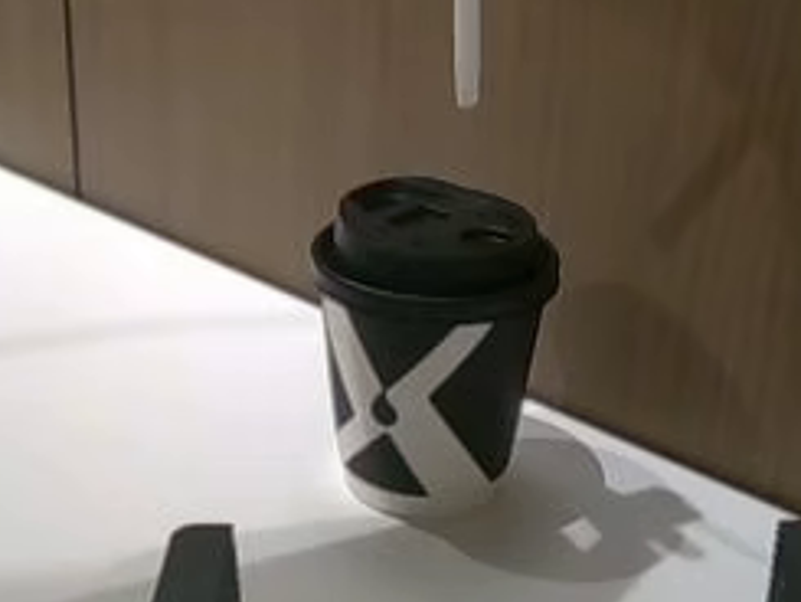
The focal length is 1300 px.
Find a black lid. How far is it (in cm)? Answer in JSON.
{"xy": [413, 237], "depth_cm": 44.7}
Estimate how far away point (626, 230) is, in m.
0.51
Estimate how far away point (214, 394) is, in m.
0.56
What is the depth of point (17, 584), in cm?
42.9
